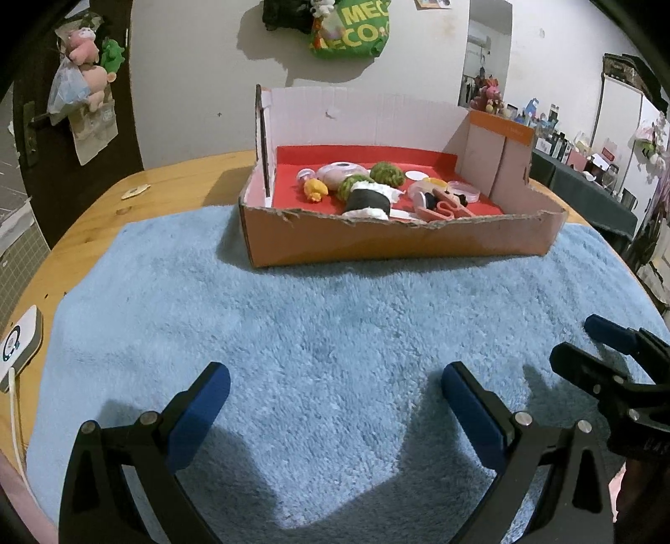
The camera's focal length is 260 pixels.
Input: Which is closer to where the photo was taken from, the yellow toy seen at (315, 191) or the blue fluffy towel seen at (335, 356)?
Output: blue fluffy towel
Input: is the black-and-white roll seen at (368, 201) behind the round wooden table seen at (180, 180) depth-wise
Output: no
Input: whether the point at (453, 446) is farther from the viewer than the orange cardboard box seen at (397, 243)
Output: no
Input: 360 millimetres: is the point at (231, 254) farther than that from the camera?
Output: no
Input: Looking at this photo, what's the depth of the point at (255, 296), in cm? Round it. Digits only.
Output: 15
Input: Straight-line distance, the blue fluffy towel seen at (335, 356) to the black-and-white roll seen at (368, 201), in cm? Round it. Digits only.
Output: 11
